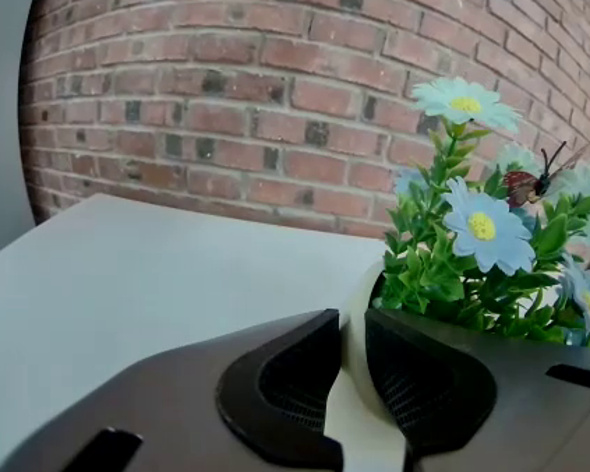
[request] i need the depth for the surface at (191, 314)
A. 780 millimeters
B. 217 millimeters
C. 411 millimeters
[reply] B
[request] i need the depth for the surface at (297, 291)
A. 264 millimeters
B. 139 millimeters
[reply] A
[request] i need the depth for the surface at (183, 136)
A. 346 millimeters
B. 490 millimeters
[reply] A
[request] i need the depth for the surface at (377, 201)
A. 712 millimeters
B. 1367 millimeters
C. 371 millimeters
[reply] C
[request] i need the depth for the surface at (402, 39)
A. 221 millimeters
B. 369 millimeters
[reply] A
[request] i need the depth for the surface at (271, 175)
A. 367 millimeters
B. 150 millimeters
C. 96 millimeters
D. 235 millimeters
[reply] A
